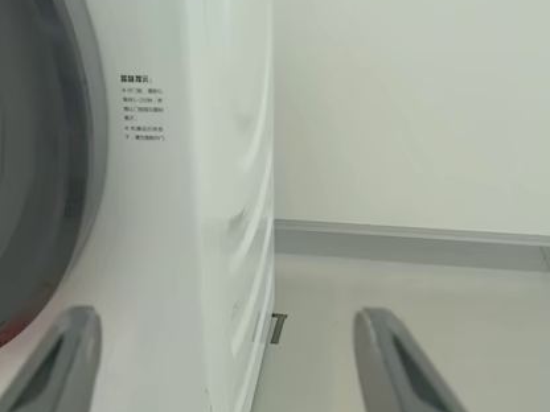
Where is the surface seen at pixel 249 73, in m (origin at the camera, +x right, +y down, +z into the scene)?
(-0.028, -0.130, 0.673)

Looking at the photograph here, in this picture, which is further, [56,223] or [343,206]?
[343,206]

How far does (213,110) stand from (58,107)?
11.4cm

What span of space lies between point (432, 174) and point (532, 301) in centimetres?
26.4

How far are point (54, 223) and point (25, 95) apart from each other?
0.087 meters

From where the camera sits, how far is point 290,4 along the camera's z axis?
1.017 meters

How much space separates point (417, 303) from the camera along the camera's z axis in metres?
1.096

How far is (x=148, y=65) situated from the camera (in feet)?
1.457

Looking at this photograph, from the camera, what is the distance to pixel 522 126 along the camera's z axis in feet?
3.450

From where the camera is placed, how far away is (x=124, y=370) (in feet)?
1.797

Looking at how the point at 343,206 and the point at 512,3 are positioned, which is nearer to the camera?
the point at 512,3

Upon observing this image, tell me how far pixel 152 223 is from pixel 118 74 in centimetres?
10.8

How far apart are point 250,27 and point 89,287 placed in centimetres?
30.3

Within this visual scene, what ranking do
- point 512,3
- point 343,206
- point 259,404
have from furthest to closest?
point 343,206
point 512,3
point 259,404

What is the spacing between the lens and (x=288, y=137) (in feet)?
3.617

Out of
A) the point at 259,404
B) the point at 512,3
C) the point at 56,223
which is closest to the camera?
the point at 56,223

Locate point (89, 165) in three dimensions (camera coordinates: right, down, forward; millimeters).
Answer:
(-124, -29, 437)

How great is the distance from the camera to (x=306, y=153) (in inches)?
43.75

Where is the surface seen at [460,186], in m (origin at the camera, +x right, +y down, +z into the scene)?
(0.292, -0.030, 1.103)

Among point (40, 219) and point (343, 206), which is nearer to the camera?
point (40, 219)

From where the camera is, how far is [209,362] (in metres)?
0.541

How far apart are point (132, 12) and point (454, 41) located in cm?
68.2

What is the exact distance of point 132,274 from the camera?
1.666 feet
